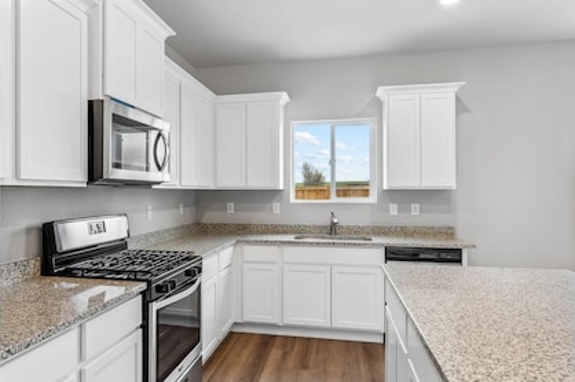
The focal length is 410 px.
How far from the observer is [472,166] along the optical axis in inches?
166

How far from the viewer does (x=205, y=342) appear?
9.88 ft

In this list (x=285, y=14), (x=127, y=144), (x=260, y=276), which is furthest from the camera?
(x=260, y=276)

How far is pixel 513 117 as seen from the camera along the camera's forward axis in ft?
13.7

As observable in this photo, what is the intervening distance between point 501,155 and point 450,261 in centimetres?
130

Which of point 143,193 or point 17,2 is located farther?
point 143,193

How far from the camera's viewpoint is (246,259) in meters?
3.83

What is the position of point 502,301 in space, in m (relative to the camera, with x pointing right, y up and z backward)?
(0.82, -0.42, -1.67)

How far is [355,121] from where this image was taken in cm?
440

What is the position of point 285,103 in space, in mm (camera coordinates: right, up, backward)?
(-37, 944, -4409)

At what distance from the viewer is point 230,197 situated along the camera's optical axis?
450 cm

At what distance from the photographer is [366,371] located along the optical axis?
10.3 ft

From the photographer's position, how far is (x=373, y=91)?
14.2ft

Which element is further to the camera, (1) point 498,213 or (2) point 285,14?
(1) point 498,213

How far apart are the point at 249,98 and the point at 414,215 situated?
6.71 feet

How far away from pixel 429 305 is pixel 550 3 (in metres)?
2.83

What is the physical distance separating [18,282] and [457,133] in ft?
12.8

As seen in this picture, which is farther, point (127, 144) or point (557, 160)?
point (557, 160)

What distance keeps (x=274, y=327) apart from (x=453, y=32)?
3122mm

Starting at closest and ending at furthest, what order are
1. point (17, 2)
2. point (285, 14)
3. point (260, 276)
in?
1. point (17, 2)
2. point (285, 14)
3. point (260, 276)

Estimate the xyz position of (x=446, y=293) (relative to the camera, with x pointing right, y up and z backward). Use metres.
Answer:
(0.65, -0.42, -1.78)

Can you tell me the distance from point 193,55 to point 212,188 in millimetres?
1402

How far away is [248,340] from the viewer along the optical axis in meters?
3.72
